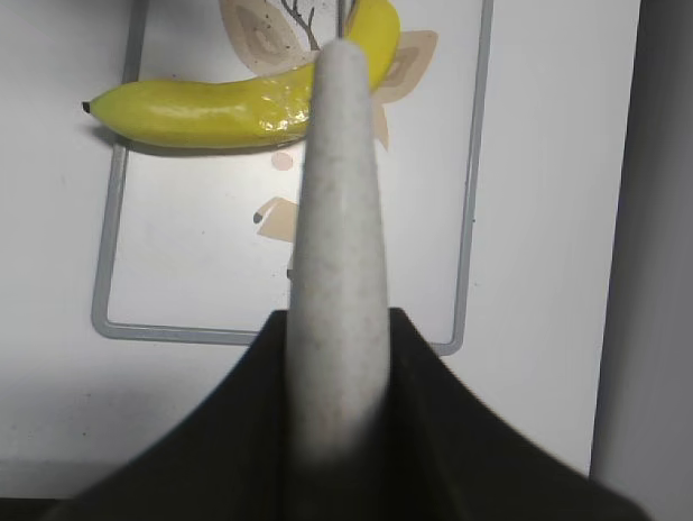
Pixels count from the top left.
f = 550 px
Find the distance between the surface at [648, 275] and the banana at [197, 109]. In centimeters, please.
31.8 cm

I want the depth gap: how far behind the handle at [340, 239] is the surface at [473, 111] (centimeters)?
26.2 cm

depth of the banana at [197, 109]
In centimeters, please.
28.2 cm

Need the farther of the surface at [620, 211] and the surface at [338, 368] from the camera.
the surface at [620, 211]

How far into the scene is the surface at [646, 416], counting from the camera (centimeters)?
38.4 cm

